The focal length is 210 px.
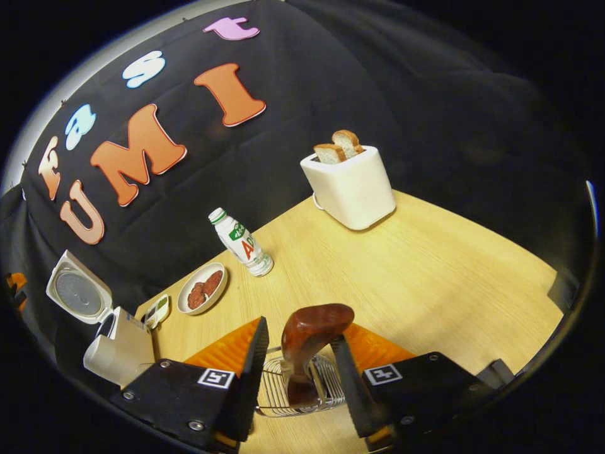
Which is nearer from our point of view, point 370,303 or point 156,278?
point 370,303

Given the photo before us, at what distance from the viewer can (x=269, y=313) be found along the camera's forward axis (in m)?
0.348

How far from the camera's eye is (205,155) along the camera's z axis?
61.2cm

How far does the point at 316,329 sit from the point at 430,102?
2.674ft

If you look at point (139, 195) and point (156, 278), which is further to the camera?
point (156, 278)

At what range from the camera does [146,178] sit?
0.565m

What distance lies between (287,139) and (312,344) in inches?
28.58

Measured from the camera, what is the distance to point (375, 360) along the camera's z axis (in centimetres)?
8.1

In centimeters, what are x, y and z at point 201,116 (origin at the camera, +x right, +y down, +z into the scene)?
(-34.7, -44.1, 54.4)

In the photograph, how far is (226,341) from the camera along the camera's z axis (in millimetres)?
102

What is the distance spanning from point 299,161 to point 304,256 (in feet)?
1.477

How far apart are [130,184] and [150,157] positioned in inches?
5.83

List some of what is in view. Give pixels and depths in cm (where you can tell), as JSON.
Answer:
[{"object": "wire chopstick holder", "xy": [273, 392]}, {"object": "wooden spoon", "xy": [307, 343], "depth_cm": 10.0}, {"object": "bottle", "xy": [241, 243], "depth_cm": 41.5}, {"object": "plate", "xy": [201, 289], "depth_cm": 51.6}]

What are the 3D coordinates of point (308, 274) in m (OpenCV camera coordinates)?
(0.012, 0.107, 0.392)

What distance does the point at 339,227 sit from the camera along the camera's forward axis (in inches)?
18.96

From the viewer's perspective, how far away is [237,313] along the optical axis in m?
0.383

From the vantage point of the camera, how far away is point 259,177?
0.711 metres

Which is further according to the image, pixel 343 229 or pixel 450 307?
pixel 343 229
